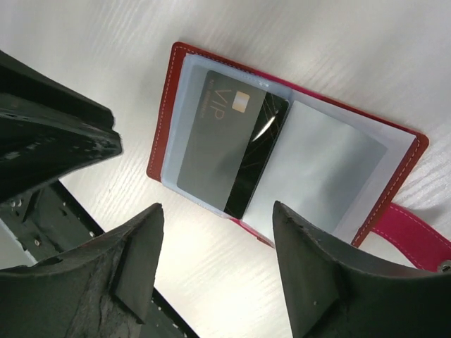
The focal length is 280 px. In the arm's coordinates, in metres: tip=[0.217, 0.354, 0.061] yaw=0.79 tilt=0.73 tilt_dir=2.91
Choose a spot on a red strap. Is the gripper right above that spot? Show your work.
Red strap: at (416, 239)
Where the gripper would land: (243, 188)
Error right in the picture ≈ 0.101 m
Error up in the picture ≈ -0.017 m
Picture right, in the arm's axes = (cos(yaw), sin(yaw)) = (cos(0.79), sin(0.79)) = (0.704, 0.710)
Picture up, in the arm's axes = (-sin(yaw), cos(yaw)) = (-0.710, 0.704)
Move = error right × picture right + error up × picture up = 0.101 × (0.704, 0.710) + (-0.017) × (-0.710, 0.704) = (0.083, 0.060) m
New position = tip + move = (0.217, 0.354) + (0.083, 0.060) = (0.300, 0.414) m
Length of the move = √(0.083² + 0.060²) = 0.102 m
Lined up (within 0.02 m)? 0.102 ≥ 0.02, so no
